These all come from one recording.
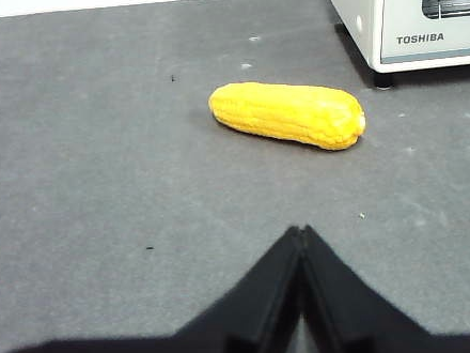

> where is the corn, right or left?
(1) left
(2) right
2
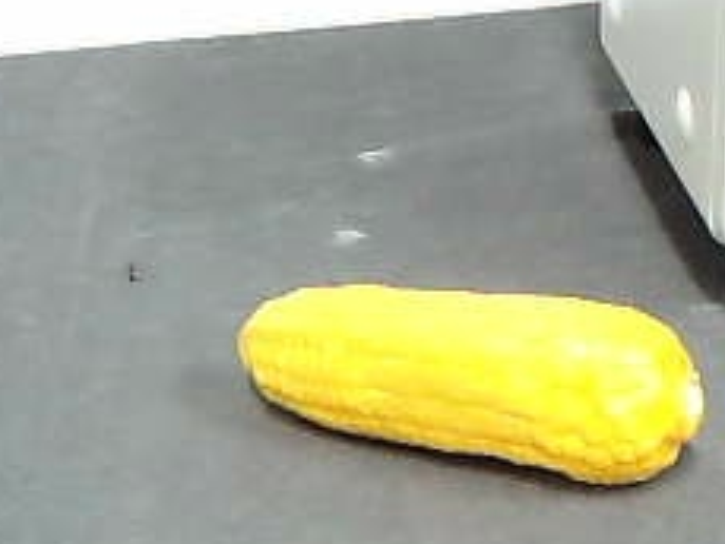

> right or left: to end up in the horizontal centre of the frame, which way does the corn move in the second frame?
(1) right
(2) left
2
